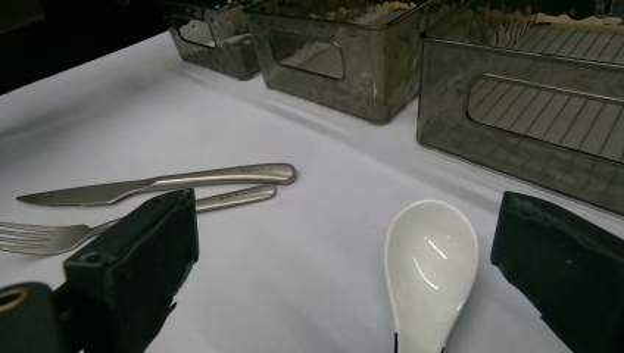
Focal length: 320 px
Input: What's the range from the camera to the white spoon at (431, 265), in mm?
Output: 149 mm
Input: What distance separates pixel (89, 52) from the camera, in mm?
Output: 530 mm
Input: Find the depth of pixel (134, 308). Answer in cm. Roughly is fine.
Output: 6 cm
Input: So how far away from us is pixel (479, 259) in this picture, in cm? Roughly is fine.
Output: 16 cm
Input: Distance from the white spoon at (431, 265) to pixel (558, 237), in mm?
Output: 85 mm
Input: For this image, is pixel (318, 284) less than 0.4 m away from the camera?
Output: yes
